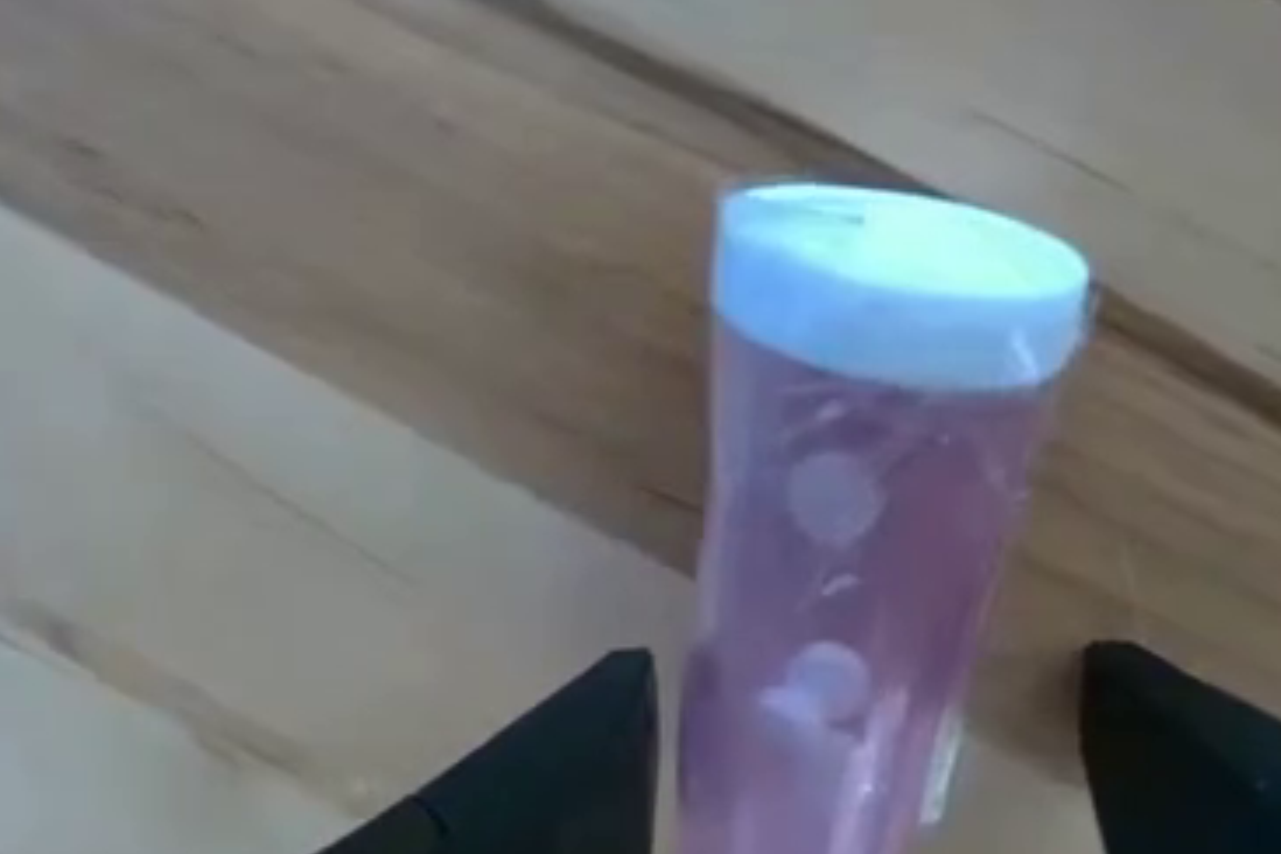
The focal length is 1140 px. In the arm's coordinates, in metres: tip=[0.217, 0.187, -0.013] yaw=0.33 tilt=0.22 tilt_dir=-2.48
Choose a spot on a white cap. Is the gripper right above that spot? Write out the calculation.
White cap: pixel (894, 267)
Spot straight below the gripper: (889, 691)
Gap right in the image ≈ -0.001 m
Gap up in the image ≈ 0.044 m
Image right, in the arm's axes = (cos(yaw), sin(yaw)) = (cos(0.33), sin(0.33)) = (0.946, 0.324)
Image up, in the arm's axes = (-sin(yaw), cos(yaw)) = (-0.324, 0.946)
Move = gap right × image right + gap up × image up = -0.001 × (0.946, 0.324) + 0.044 × (-0.324, 0.946) = (-0.015, 0.041) m
Goal = tip + move = (0.217, 0.187) + (-0.015, 0.041) = (0.202, 0.228) m
Length of the move = √((-0.015)² + 0.041²) = 0.044 m
Lined up (within 0.02 m)? 0.044 ≥ 0.02, so no
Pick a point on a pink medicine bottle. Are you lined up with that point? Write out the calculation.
Pink medicine bottle: pixel (855, 568)
Spot straight below the gripper: (889, 691)
Gap right in the image ≈ -0.003 m
Gap up in the image ≈ 0.020 m
Image right, in the arm's axes = (cos(yaw), sin(yaw)) = (cos(0.33), sin(0.33)) = (0.946, 0.324)
Image up, in the arm's axes = (-sin(yaw), cos(yaw)) = (-0.324, 0.946)
Move = gap right × image right + gap up × image up = -0.003 × (0.946, 0.324) + 0.020 × (-0.324, 0.946) = (-0.009, 0.018) m
Goal = tip + move = (0.217, 0.187) + (-0.009, 0.018) = (0.208, 0.205) m
Length of the move = √((-0.009)² + 0.018²) = 0.02012 m
Lined up (within 0.02 m)? 0.02012 ≥ 0.02, so no
